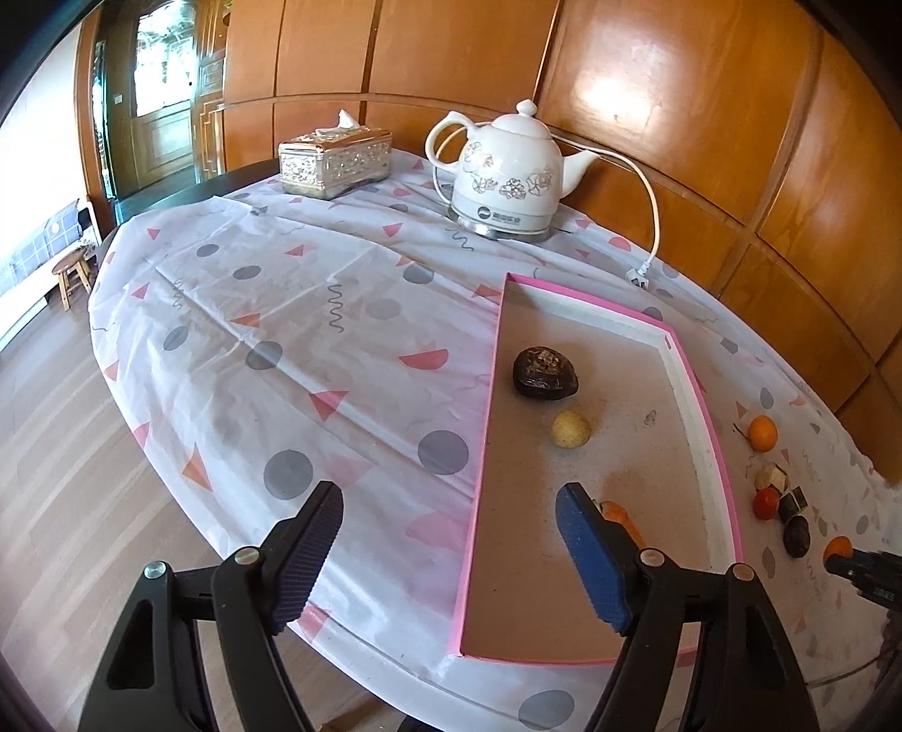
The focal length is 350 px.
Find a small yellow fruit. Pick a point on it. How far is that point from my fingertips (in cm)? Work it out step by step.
Where the fingertips would meet: pixel (448, 483), depth ≈ 13.1 cm
Small yellow fruit: pixel (571, 431), depth ≈ 20.5 cm
Forward = object depth - fingertip depth = 20.5 - 13.1 = 7.4 cm
Right of the fingertips ≈ 7.6 cm
Down from the fingertips ≈ -1.1 cm
Straight-line distance = √(forward² + right² + down²) = √(7.4² + 7.6² + (-1.1)²) = 10.7 cm
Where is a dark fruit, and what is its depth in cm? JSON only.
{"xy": [543, 372], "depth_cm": 22.9}
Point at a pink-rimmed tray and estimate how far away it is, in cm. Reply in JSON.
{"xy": [653, 458], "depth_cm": 22.5}
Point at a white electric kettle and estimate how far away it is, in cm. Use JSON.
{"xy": [512, 171], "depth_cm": 35.2}
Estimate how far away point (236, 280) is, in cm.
29.1
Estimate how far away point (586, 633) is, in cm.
14.2
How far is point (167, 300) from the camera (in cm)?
25.6
